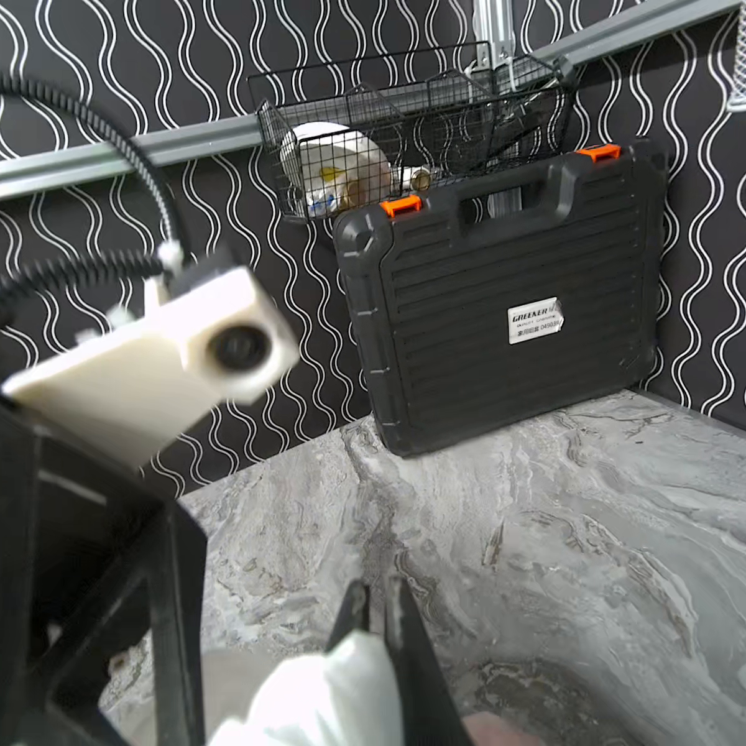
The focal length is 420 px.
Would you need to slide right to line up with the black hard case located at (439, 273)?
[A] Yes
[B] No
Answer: A
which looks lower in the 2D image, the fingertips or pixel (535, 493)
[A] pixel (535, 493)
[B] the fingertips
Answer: B
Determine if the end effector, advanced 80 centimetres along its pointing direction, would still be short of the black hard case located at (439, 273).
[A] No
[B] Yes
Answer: A
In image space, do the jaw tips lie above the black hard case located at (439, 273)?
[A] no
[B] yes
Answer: A
